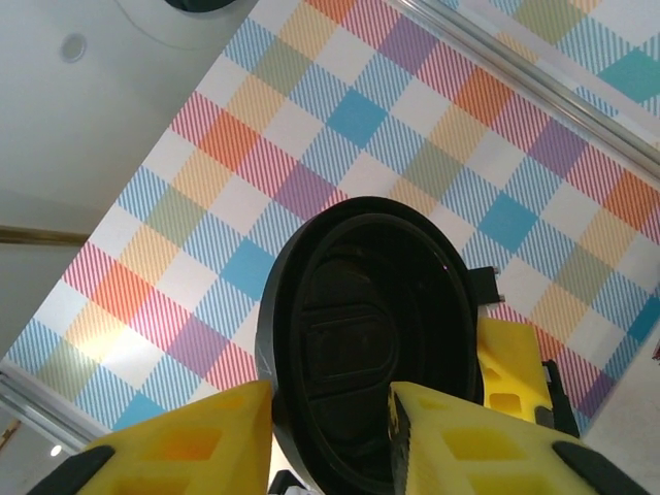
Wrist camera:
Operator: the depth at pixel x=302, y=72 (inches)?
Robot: It's about 30.6 inches away.
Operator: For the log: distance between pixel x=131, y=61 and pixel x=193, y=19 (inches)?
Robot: About 17.5 inches.
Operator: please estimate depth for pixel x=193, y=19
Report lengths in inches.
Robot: About 89.6 inches from the camera.
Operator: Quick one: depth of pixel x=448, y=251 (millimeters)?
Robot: It's about 151 millimeters away.
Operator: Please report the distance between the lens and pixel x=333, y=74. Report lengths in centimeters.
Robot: 77.6 centimeters from the camera.
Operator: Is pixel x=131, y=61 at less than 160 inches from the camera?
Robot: Yes.
